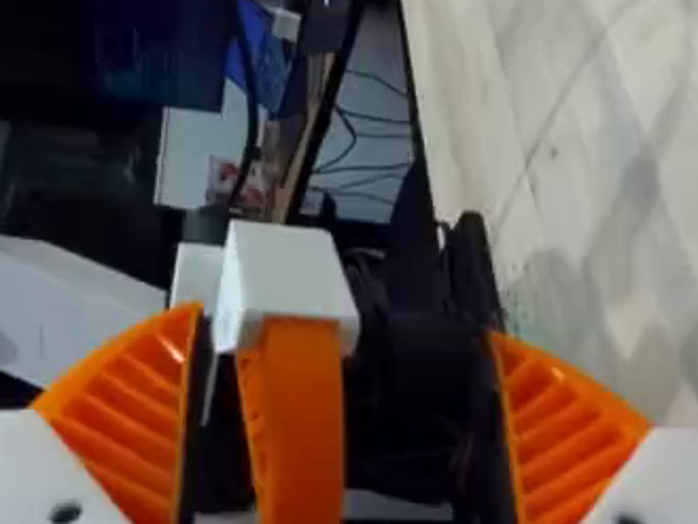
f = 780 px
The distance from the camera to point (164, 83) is 6.3ft.
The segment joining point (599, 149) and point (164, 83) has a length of 5.5ft.
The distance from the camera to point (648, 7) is 1.2ft.
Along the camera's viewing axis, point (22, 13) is 11.3ft out.
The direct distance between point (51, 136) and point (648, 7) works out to 11.5ft.
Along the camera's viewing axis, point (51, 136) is 11.5ft out.
